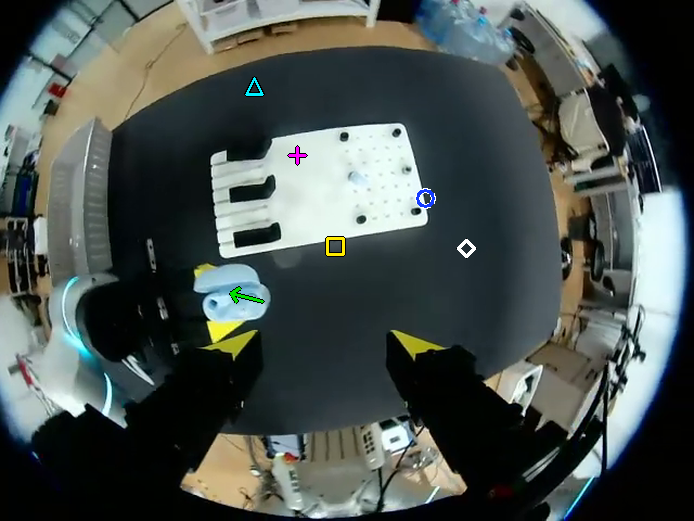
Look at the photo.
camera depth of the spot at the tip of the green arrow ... 150 millimetres
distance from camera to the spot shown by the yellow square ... 308 millimetres
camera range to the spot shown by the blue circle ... 312 millimetres
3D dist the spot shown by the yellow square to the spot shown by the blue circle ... 151 millimetres
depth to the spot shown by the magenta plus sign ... 294 millimetres
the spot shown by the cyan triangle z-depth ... 290 millimetres
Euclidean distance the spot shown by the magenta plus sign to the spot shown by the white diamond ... 289 millimetres
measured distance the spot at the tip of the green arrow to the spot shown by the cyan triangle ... 341 millimetres
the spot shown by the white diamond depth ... 319 millimetres
